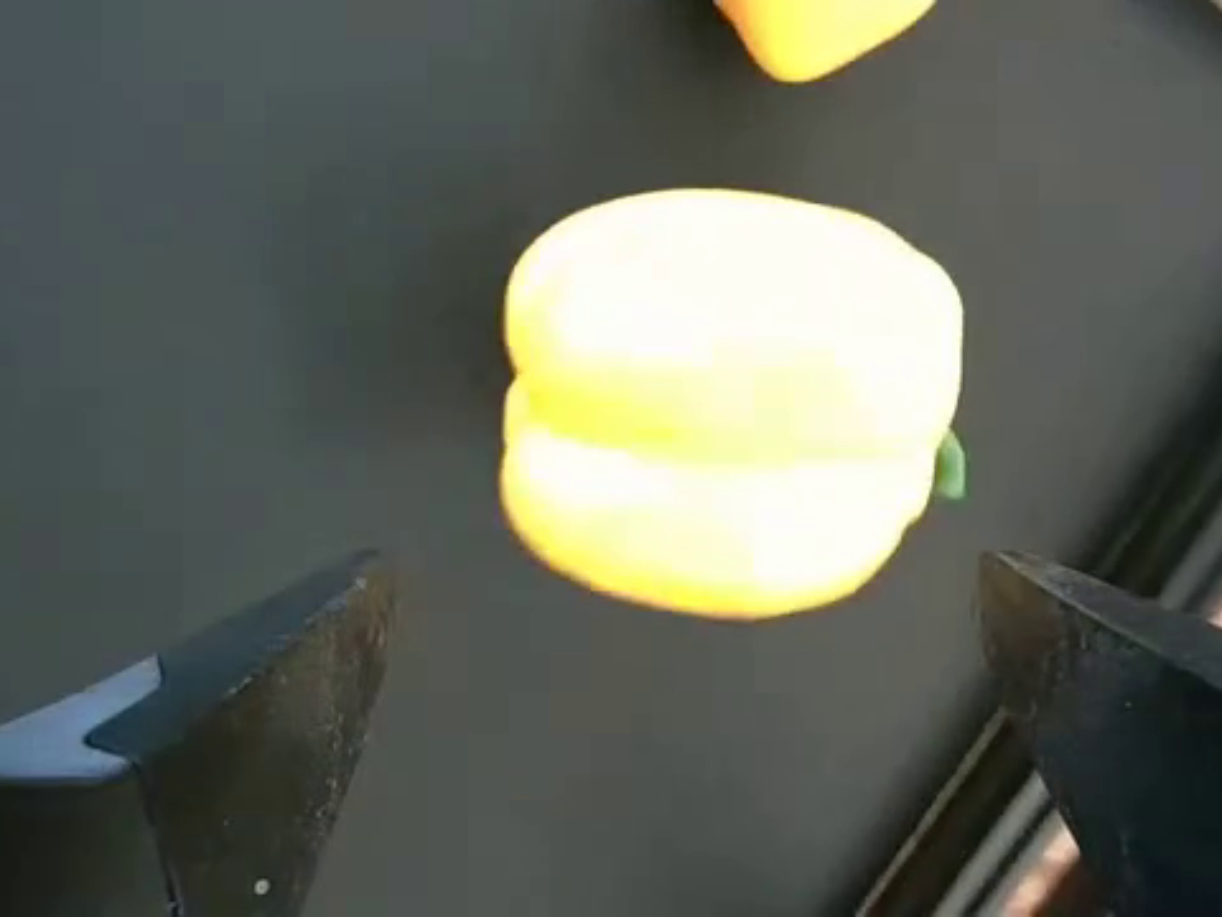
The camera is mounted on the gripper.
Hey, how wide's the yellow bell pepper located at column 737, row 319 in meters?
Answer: 0.070 metres
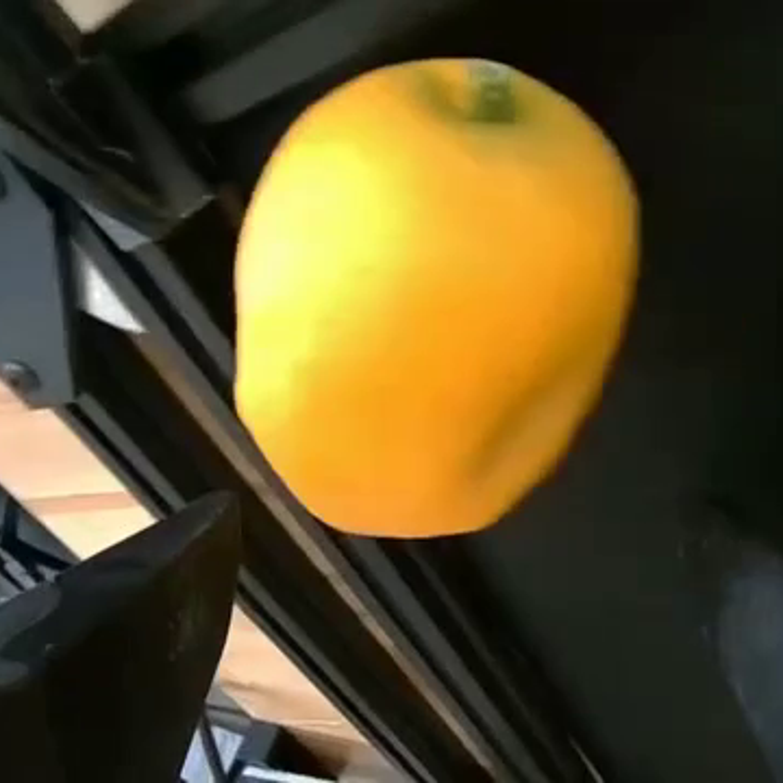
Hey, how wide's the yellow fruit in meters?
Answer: 0.046 metres
